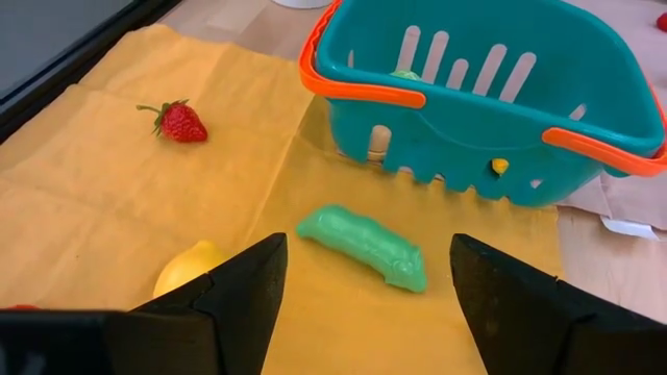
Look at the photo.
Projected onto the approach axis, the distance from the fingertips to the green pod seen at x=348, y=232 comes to 4 inches.
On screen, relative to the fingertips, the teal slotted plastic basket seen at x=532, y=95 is higher.
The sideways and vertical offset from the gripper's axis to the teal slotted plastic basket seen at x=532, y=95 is 7 inches right and 1 inch up.
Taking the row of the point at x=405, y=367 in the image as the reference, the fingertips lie above it.
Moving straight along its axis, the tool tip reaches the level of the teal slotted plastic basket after 9 inches.
